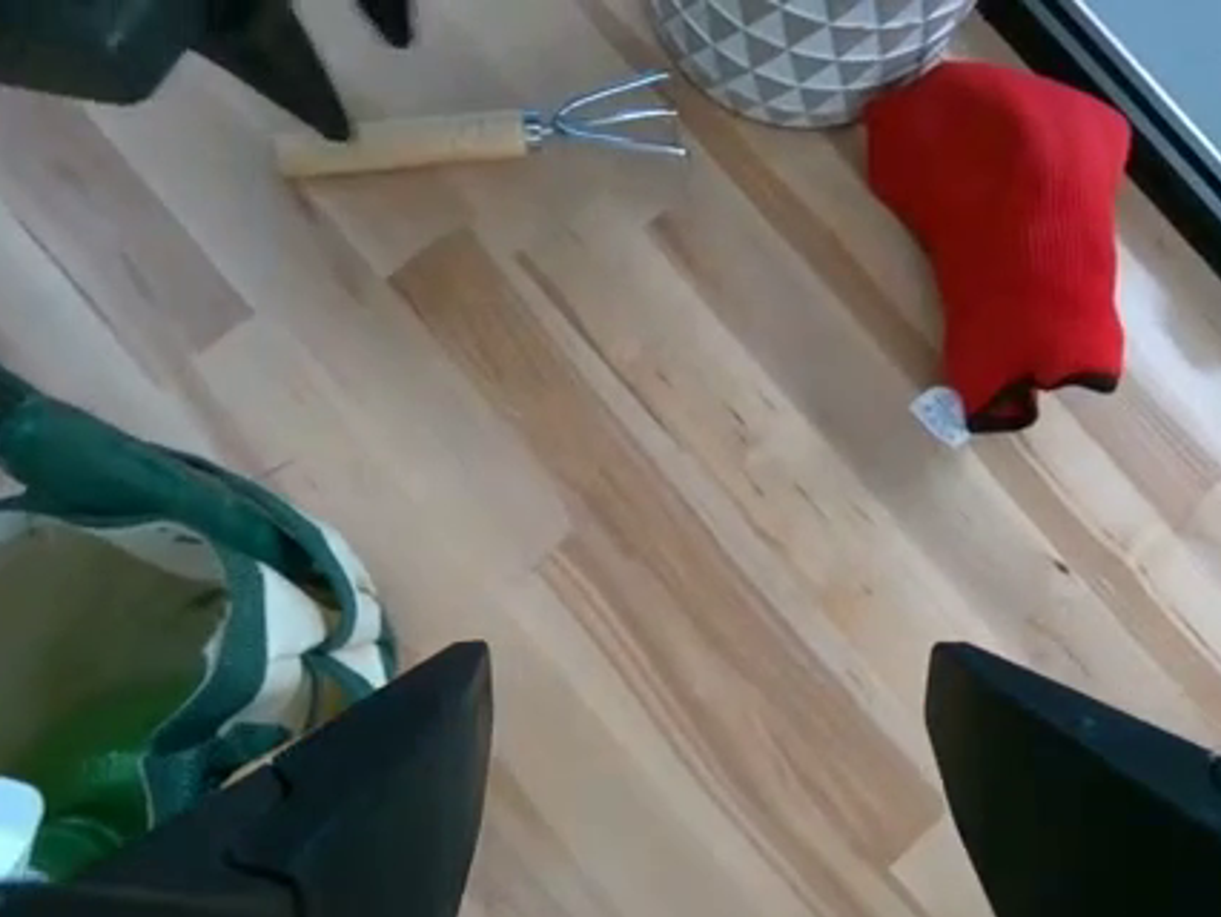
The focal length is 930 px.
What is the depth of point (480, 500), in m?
0.34
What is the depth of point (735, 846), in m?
0.34
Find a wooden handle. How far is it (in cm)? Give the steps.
Position in the image: (454, 138)
Opposite edges: (279, 156), (522, 132)
Apparent size = √((522 - 279)² + (156 - 132)²) = 244 px
Real size ≈ 9.0 cm
Distance = focal length × real size / apparent size = 930 × 9.0 / 244 = 34.3 cm
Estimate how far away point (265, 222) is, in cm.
35.1
